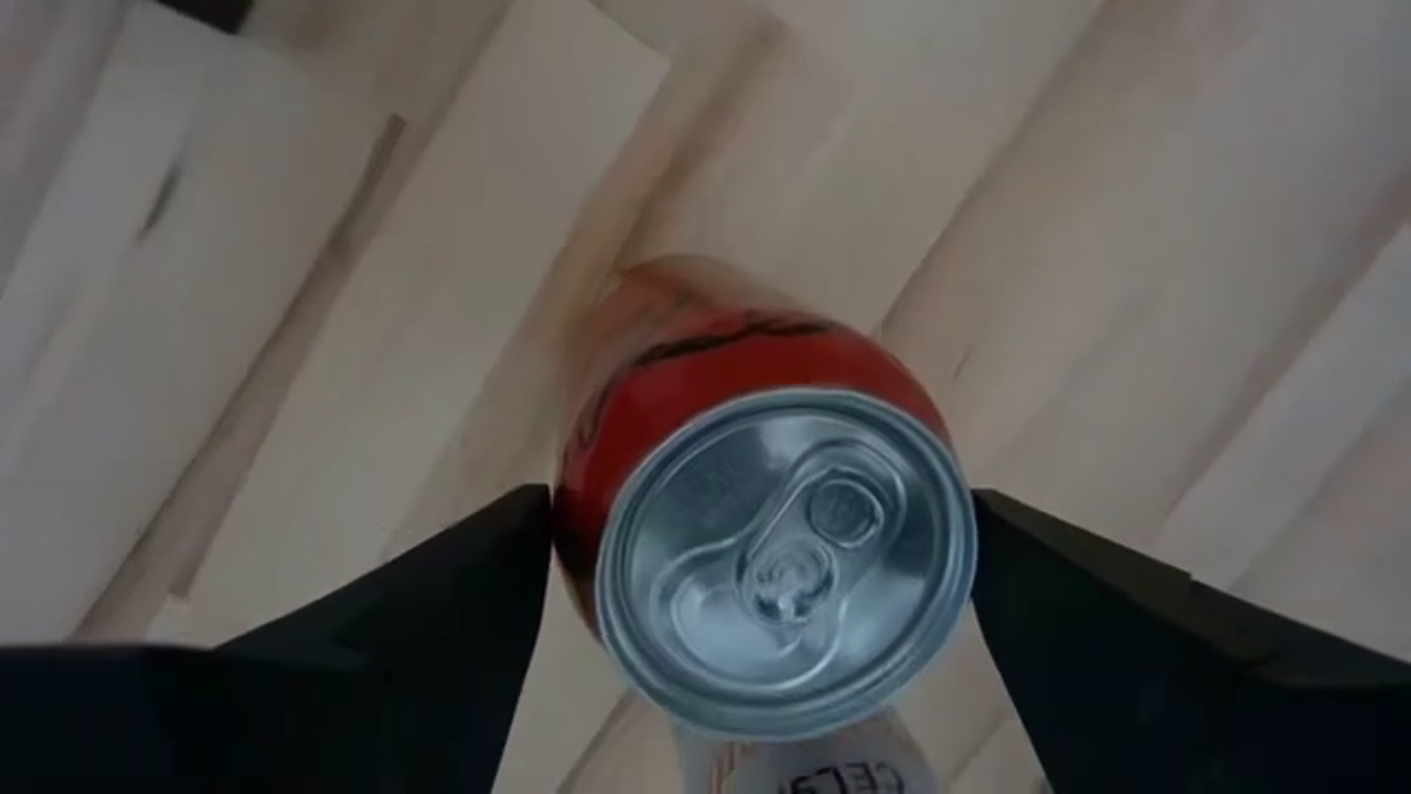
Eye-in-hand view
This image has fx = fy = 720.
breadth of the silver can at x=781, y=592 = 51 mm
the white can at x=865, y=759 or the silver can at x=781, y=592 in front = the silver can
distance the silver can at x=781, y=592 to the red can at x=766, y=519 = 11 mm
